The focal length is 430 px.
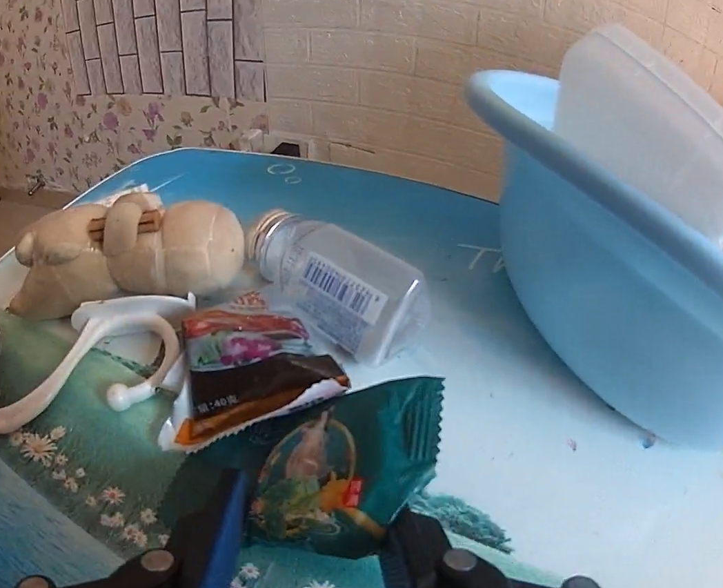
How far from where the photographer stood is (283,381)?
0.11 metres

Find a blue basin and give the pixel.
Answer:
[651, 290]

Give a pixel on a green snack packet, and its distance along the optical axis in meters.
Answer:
(348,456), 0.097 meters

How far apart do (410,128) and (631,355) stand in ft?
2.27

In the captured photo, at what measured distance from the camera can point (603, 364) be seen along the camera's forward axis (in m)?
0.14

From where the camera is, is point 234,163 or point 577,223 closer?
point 577,223

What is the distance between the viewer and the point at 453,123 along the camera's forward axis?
70.0 cm

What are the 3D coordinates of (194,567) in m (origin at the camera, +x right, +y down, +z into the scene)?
(-0.031, 0.051, 0.063)

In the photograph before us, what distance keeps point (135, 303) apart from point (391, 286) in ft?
0.33

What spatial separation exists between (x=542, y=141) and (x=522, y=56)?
0.62 m

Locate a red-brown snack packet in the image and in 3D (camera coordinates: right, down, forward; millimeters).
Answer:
(243, 379), at (-33, 24, 115)

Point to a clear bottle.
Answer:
[341, 290]

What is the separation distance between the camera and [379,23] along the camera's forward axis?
0.63m

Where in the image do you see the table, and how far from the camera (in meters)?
(589, 512), 0.121 meters

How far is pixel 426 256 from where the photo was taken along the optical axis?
0.23 meters

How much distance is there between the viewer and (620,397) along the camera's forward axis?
0.14 metres

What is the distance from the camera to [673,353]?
0.356 ft

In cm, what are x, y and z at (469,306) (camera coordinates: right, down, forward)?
(5.1, 0.5, 19.7)

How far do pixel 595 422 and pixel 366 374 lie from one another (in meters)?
0.10

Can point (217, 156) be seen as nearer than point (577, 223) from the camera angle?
No

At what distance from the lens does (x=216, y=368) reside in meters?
0.12

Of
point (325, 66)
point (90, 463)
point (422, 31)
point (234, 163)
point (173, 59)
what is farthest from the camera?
point (173, 59)
